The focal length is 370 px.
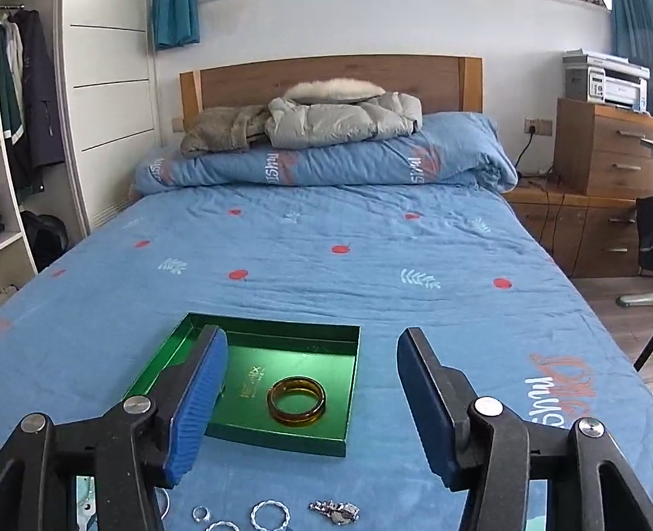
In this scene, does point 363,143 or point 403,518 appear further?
point 363,143

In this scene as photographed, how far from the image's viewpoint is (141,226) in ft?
3.601

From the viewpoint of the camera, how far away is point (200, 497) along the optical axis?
33.8 centimetres

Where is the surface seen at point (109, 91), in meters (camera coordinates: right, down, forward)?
(-1.064, -0.835, 1.439)

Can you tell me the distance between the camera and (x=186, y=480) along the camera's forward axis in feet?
1.168

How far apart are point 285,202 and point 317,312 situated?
0.630 metres

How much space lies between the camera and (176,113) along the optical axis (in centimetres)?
186.6

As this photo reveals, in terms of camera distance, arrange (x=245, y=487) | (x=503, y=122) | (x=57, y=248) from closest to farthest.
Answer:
(x=245, y=487) → (x=57, y=248) → (x=503, y=122)

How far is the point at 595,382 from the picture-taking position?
438mm

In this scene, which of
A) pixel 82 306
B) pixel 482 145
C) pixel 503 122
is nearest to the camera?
pixel 82 306

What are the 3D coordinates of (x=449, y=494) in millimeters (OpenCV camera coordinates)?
(135, 253, 335)

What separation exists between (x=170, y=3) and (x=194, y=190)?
44.49 inches

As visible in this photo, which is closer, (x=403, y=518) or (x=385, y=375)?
(x=403, y=518)

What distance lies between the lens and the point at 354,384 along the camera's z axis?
46.0cm

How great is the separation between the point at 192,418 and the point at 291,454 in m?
0.362

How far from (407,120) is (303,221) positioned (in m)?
0.638

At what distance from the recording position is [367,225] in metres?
1.019

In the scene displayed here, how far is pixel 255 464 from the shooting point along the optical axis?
0.382 meters

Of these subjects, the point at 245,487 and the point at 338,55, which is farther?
the point at 338,55

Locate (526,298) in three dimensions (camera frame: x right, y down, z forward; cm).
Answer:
(39.9, 7.3, 66.4)

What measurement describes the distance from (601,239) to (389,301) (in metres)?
1.434

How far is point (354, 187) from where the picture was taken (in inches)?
52.82

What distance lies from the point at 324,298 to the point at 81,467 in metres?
0.644
